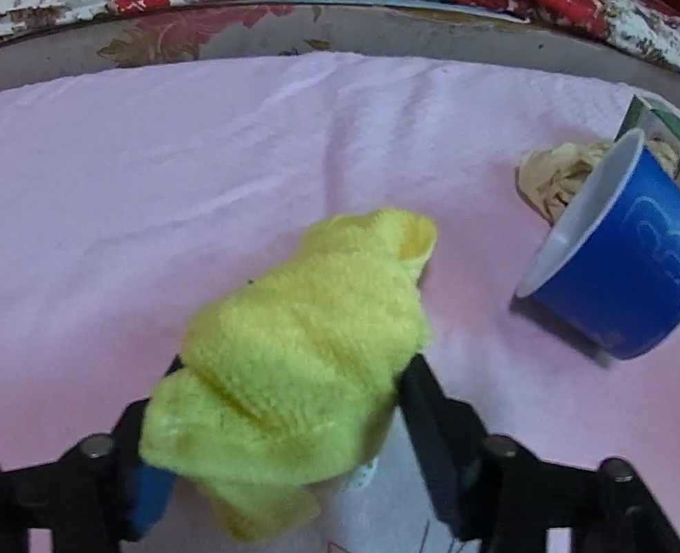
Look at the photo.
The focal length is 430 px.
**how far apart the surface at (8, 277) and the surface at (297, 155)
1. 0.758 metres 2. 0.350 metres 3. 0.074 metres 4. 0.161 metres**
4

**Depth estimate for the surface at (162, 214), please.
1. 0.408 metres 2. 0.893 metres 3. 0.186 metres 4. 0.085 metres**
3

**What's the z-distance of the surface at (8, 277) from the camera?
1. 0.327 metres 2. 0.151 metres 3. 0.708 metres**
2

**Please report the distance between the lens and the surface at (605, 328).
1. 0.133 metres 2. 0.218 metres**
1

**How far back from the lens is the surface at (297, 155)?
1. 0.449 metres 2. 0.223 metres 3. 0.055 metres 4. 0.111 metres**
2

**What is the distance between the surface at (225, 114) and the surface at (162, 214), measured point to point?
1. 0.904 metres 2. 0.427 metres 3. 0.095 metres 4. 0.202 metres**
3

